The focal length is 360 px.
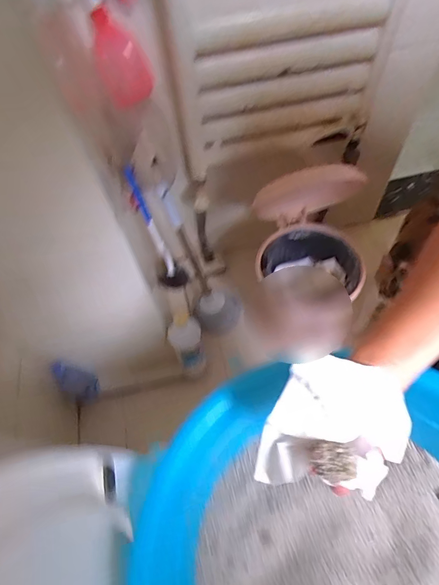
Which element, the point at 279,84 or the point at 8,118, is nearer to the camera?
the point at 8,118

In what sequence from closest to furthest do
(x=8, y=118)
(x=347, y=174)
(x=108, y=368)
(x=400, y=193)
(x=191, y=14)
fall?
1. (x=8, y=118)
2. (x=191, y=14)
3. (x=347, y=174)
4. (x=108, y=368)
5. (x=400, y=193)

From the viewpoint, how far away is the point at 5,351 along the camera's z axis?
85.7cm

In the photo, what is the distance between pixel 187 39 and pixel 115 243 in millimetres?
427

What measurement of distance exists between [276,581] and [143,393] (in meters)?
0.67

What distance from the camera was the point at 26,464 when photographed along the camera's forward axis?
29.9 cm

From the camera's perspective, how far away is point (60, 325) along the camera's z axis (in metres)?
0.91

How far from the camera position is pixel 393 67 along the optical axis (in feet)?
2.53

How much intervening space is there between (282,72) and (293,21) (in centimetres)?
8.2

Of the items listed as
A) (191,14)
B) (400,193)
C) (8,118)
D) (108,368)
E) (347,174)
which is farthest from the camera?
(400,193)

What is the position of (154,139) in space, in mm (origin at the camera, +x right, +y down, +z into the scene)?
(-144, -338, 793)

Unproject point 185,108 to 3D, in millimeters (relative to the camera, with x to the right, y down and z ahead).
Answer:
(-71, -381, 748)

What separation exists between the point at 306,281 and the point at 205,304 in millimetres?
307

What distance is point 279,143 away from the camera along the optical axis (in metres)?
0.86

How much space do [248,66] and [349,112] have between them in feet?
0.89

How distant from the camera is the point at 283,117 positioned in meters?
0.80

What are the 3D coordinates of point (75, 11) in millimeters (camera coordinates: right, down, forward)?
(-232, -451, 581)

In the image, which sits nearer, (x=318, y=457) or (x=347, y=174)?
(x=318, y=457)

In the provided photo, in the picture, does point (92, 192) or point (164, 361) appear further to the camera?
point (164, 361)

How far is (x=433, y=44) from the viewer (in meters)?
0.80

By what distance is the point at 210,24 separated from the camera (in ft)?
2.04

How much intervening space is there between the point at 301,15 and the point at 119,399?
99.2cm

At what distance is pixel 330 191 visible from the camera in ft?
2.77
